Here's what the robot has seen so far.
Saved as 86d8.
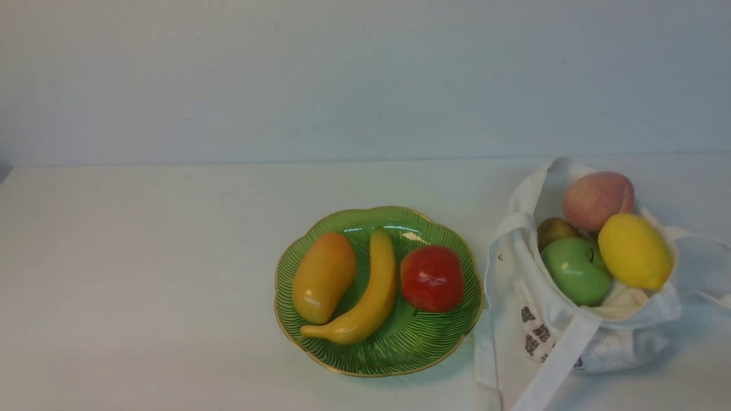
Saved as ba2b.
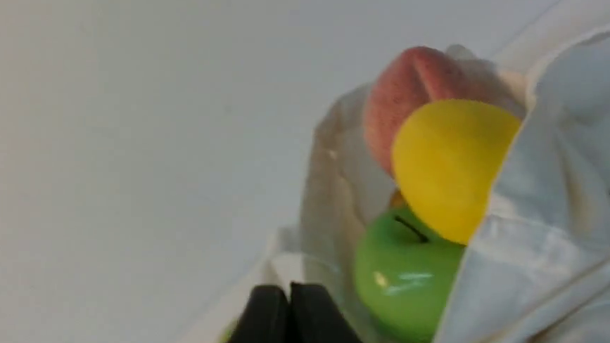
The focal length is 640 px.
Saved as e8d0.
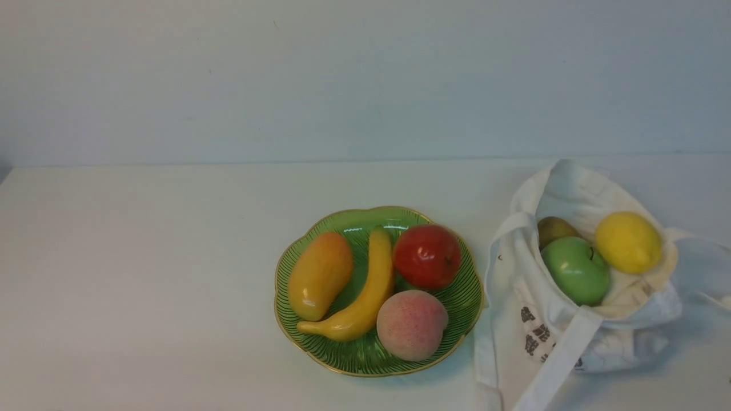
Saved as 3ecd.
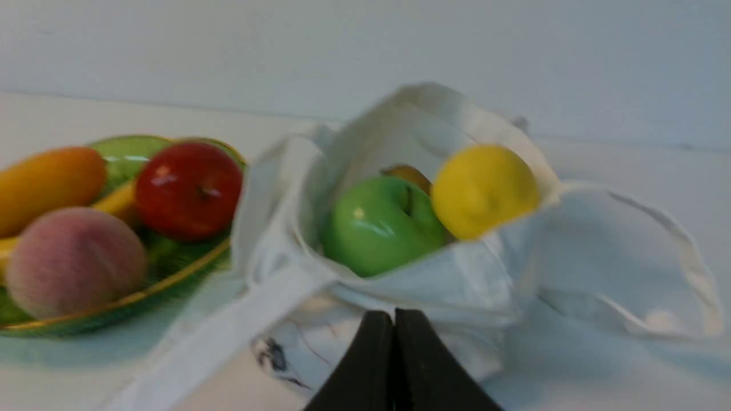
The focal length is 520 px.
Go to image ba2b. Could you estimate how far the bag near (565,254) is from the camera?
The camera's distance to the bag near (565,254) comes out to 26 cm.
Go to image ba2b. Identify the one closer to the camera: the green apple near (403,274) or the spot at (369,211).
Between the green apple near (403,274) and the spot at (369,211), the one that comes first in depth is the green apple near (403,274).
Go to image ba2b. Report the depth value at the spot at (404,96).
The photo places the spot at (404,96) at a depth of 36 cm.
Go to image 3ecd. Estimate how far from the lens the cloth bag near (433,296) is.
From the lens, the cloth bag near (433,296) is about 26 cm away.
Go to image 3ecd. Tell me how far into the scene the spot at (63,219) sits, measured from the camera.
The range from the camera to the spot at (63,219) is 33 cm.
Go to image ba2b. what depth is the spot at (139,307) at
The scene depth at the spot at (139,307) is 72 cm.
